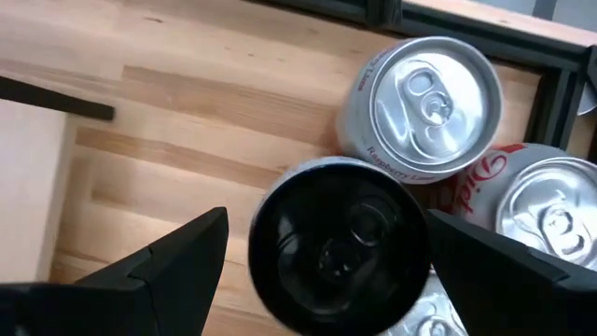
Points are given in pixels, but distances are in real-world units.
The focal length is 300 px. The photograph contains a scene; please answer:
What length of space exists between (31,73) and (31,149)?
82 millimetres

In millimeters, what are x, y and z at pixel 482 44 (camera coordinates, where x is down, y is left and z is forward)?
(-92, -133, 223)

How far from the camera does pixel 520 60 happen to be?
0.742 ft

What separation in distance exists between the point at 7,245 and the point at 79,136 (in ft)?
0.28

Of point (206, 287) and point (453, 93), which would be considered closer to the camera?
point (206, 287)

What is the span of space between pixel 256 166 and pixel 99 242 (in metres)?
0.14

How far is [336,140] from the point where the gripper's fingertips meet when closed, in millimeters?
135

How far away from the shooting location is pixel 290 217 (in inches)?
3.80

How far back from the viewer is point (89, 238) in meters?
0.24

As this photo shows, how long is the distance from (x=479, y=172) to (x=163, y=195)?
0.22 meters

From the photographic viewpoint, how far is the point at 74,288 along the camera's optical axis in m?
0.04

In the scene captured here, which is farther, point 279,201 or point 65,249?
point 65,249

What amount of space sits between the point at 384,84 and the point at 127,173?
211mm

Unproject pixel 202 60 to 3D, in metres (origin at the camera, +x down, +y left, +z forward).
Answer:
(-0.084, 0.078, 0.233)

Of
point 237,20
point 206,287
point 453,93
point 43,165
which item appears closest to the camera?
point 206,287

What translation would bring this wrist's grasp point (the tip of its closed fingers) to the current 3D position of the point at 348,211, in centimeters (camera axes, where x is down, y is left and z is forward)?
(-0.5, -0.3, -1.4)

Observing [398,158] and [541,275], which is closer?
[541,275]

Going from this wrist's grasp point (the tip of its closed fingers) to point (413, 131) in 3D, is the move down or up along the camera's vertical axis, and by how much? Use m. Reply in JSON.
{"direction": "up", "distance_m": 0.033}

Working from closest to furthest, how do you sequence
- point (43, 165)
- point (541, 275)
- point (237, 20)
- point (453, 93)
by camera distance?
point (541, 275)
point (453, 93)
point (43, 165)
point (237, 20)

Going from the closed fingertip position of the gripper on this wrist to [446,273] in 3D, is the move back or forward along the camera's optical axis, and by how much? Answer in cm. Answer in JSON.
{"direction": "back", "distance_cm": 1.8}

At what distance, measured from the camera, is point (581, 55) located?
22.2cm

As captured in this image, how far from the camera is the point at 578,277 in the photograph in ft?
0.20

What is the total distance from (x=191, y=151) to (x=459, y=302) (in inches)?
8.16

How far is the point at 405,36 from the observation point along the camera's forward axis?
234 mm

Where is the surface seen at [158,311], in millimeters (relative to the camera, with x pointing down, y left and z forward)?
(30, 30, 62)

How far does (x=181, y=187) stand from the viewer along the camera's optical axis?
23.8 centimetres

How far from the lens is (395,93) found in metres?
0.12
